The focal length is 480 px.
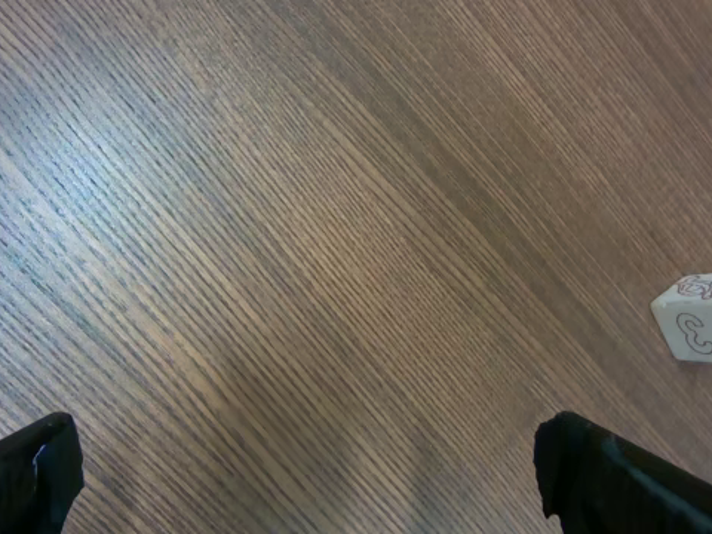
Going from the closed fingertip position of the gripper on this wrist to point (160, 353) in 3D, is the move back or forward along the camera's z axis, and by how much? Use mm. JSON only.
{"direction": "forward", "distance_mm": 56}

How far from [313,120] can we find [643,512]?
0.155 m

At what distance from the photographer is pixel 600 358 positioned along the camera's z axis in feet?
0.721

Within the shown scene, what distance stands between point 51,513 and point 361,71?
0.176 meters

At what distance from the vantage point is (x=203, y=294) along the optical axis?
158 millimetres

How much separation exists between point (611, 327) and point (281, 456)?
158mm

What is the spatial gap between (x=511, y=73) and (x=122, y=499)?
228mm

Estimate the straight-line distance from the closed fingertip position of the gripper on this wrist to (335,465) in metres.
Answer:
0.081

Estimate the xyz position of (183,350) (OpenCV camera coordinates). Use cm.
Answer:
(-5.7, 2.7, 15.3)

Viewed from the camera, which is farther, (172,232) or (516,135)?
(516,135)

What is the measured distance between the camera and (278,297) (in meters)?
0.168

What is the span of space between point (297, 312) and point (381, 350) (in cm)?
3.5

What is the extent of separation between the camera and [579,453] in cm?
8.8

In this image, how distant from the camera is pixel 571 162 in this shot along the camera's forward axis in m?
0.230

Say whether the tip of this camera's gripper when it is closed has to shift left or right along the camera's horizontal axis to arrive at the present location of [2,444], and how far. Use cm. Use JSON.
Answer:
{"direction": "left", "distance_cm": 4.8}

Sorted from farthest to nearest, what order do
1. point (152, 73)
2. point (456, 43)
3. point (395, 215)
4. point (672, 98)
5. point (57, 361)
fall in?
1. point (672, 98)
2. point (456, 43)
3. point (395, 215)
4. point (152, 73)
5. point (57, 361)

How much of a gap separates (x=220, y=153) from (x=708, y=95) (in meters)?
0.265

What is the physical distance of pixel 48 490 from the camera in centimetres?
8.0

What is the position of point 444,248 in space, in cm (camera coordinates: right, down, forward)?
(3.5, -0.7, 19.7)

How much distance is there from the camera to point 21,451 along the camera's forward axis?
7.3 cm

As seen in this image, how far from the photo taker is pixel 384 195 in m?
0.190

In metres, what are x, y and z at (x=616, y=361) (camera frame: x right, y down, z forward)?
(0.116, 0.042, 0.223)

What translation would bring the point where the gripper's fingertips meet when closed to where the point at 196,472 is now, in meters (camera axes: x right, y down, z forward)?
(-0.043, 0.032, 0.055)

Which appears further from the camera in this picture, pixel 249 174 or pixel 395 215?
pixel 395 215

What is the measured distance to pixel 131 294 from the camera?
149 millimetres

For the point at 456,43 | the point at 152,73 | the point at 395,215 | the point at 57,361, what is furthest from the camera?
the point at 456,43

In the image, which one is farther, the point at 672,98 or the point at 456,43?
the point at 672,98
